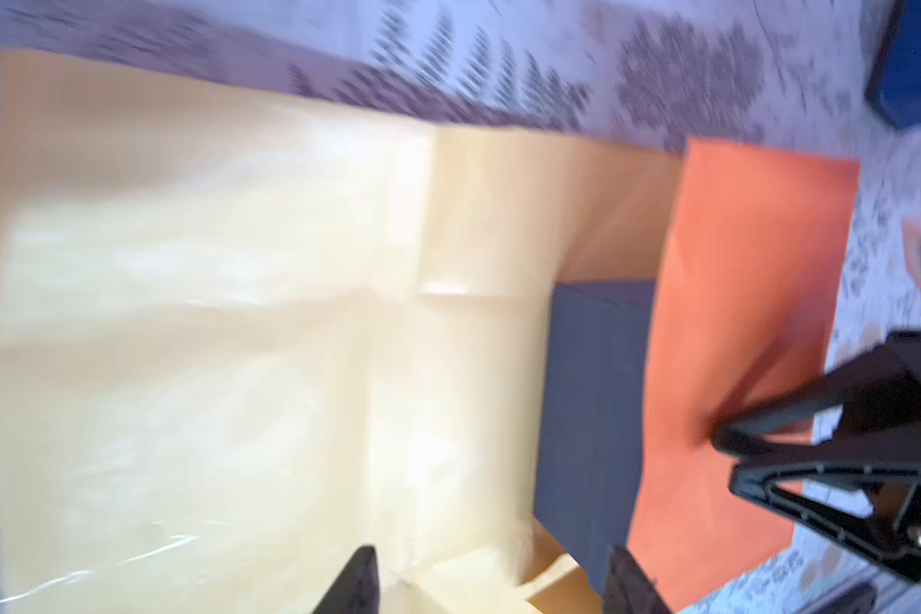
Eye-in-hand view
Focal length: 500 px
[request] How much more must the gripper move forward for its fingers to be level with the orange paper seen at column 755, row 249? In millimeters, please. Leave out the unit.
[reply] 134
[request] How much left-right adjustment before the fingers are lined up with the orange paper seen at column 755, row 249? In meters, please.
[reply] right by 0.110
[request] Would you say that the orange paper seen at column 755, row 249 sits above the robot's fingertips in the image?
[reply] yes
